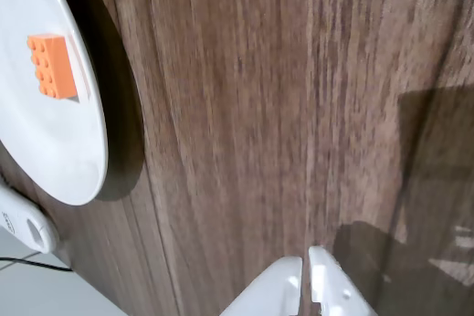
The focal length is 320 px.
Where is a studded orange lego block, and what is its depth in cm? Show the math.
Location: (49, 57)
Endpoints: (44, 34), (59, 97)
Size in pixels = √((59 - 44)² + (97 - 34)²) = 65 px
True size ≈ 3.0 cm
Depth = focal length · true size / size in pixels = 320 · 3.0 / 65 = 14.8 cm
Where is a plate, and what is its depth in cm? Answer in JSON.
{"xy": [53, 136], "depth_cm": 20.0}
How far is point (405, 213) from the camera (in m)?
0.098
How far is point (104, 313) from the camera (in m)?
0.274
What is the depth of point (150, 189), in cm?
18.0
